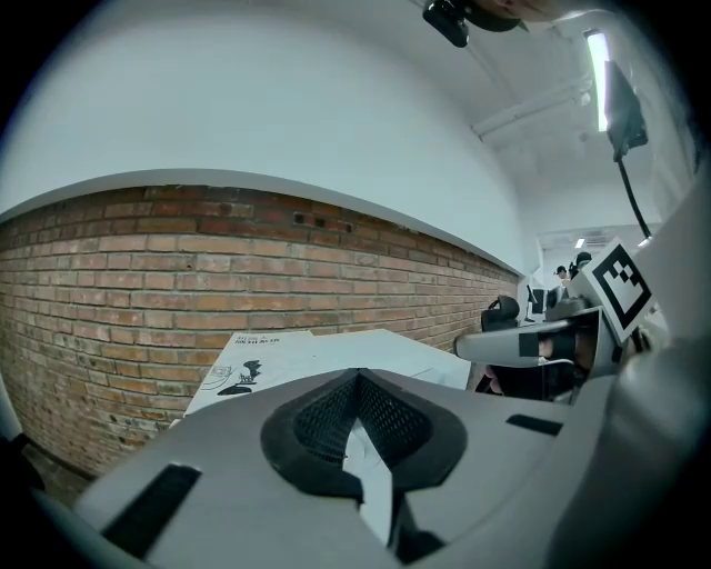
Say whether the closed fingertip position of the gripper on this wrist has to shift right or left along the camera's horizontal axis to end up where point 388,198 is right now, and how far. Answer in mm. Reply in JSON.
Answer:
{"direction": "right", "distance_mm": 109}

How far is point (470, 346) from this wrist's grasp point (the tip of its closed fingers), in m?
0.100

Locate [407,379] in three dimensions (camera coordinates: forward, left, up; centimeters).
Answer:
(8.7, -2.9, -5.3)

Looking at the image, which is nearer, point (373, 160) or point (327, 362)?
point (327, 362)

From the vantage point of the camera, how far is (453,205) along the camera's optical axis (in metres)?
0.773

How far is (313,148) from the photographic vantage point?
42.3 cm

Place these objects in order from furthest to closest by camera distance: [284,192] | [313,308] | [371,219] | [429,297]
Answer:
[429,297], [371,219], [313,308], [284,192]

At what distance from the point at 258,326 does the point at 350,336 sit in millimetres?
303

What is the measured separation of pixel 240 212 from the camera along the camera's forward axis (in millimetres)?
457

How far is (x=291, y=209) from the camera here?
0.535m

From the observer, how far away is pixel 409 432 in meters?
0.060

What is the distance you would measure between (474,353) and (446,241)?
910 millimetres

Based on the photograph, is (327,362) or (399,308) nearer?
(327,362)

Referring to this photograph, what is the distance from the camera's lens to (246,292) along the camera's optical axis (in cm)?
47.3

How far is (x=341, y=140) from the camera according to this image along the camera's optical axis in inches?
18.29

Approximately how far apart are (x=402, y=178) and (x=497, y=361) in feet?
2.276

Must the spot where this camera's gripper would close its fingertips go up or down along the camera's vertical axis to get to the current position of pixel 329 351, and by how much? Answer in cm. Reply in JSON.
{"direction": "down", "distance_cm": 7.4}

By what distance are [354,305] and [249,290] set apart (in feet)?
1.249

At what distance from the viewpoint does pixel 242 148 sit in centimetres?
32.9

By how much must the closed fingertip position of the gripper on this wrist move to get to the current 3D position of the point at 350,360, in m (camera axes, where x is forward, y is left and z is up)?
(0.172, 0.017, -0.078)

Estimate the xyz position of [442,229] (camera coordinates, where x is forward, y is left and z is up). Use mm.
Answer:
(718, -409, 267)

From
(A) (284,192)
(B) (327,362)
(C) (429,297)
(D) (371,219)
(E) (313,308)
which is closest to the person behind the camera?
(B) (327,362)

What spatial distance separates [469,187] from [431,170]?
429 millimetres

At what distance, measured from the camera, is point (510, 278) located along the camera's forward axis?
175.7 cm

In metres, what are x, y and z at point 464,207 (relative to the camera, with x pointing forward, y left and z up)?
(0.834, -0.642, 0.465)

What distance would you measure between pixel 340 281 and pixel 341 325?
165mm

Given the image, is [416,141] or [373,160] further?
[416,141]
